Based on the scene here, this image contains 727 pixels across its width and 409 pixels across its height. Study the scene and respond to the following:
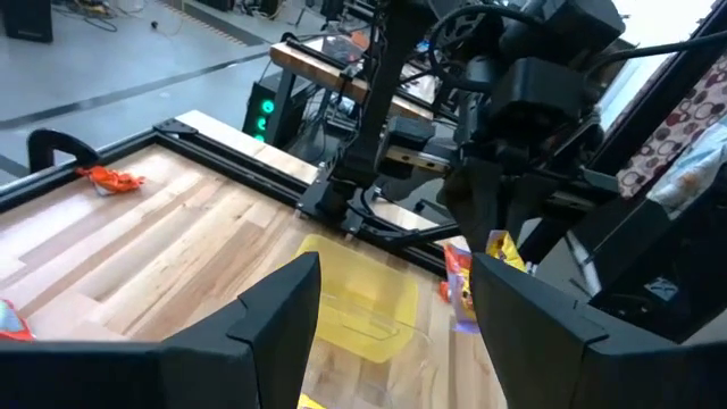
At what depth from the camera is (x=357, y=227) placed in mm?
703

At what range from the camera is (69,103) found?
220.0 centimetres

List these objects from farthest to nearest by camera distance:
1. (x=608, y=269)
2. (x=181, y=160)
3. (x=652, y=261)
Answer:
1. (x=608, y=269)
2. (x=652, y=261)
3. (x=181, y=160)

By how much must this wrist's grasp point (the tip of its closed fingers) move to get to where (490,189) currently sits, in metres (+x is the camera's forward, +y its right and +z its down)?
(0.153, 0.079, -0.032)

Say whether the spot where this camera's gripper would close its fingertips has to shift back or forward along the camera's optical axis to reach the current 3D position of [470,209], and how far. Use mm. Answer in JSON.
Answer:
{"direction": "forward", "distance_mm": 160}

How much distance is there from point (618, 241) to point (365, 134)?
2.955 m

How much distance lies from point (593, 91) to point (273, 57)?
1642mm

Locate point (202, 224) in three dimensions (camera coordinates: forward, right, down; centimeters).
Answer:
(59.0, -26.2, 2.7)

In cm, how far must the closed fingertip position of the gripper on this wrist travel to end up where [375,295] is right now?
49.9

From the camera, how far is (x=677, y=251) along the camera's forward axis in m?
2.050

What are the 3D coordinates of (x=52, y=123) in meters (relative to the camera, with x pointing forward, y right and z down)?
(2.000, -1.720, -0.464)

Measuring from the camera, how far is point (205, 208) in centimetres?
62.0

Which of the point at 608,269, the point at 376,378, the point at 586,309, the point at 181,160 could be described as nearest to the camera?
the point at 586,309

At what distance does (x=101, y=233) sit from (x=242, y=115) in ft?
8.657

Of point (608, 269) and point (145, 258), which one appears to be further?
point (608, 269)

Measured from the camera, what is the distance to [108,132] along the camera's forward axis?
83.49 inches

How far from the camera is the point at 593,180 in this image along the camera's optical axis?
279 millimetres

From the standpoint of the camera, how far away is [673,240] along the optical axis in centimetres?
204.6

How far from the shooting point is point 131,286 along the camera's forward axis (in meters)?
0.456

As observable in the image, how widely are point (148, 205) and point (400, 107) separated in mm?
1258

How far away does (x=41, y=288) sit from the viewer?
0.413 meters

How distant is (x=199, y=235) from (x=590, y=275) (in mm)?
3142

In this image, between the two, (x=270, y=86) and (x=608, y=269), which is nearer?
(x=270, y=86)

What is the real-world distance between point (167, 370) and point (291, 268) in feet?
0.182

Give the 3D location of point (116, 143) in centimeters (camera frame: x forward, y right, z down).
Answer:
(63.8, -43.7, -11.2)

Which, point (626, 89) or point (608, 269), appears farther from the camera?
point (626, 89)

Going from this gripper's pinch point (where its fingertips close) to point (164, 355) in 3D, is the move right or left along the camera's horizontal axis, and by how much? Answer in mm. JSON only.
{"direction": "left", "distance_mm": 30}
